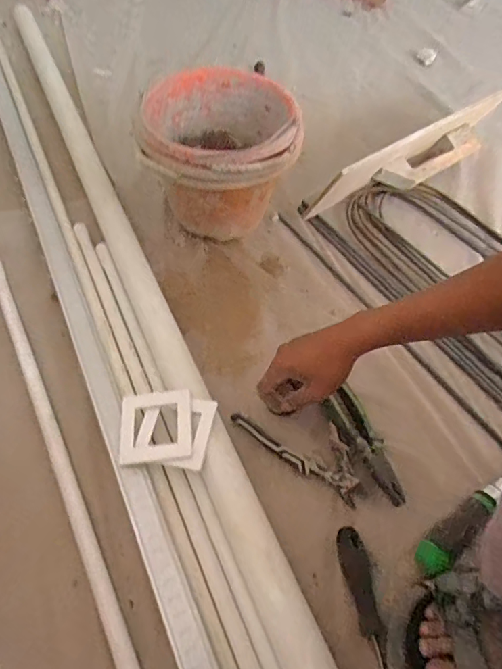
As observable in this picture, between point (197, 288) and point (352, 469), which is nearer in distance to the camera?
point (352, 469)

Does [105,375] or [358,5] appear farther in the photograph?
[358,5]

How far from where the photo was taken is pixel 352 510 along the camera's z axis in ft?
1.77

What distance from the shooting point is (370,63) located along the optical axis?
3.867ft

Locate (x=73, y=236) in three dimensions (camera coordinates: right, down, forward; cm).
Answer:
(-30.2, -16.6, 76.7)

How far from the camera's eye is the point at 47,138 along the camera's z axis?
0.93m

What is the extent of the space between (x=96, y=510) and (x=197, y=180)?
0.45 meters

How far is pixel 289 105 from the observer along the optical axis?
2.319ft

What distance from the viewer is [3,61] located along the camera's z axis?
3.545 ft

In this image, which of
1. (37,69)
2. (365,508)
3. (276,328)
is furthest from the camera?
(37,69)

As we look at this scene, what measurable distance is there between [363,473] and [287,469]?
0.09 metres

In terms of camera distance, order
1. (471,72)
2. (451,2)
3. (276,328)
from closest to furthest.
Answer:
(276,328)
(471,72)
(451,2)

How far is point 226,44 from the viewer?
1.17 metres

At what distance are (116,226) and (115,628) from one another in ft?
1.91

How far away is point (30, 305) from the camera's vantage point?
27.49 inches

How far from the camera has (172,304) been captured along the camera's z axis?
709 mm

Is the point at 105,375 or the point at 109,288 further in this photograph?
the point at 109,288

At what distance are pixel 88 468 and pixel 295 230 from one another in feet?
1.73

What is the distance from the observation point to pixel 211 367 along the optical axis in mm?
657

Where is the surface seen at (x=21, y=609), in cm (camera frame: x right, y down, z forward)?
(-25.0, 30.0, 49.2)

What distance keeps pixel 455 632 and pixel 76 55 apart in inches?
53.21

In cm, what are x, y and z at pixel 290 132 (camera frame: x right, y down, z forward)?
(5.6, -28.7, 64.1)

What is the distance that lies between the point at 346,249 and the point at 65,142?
61.5cm
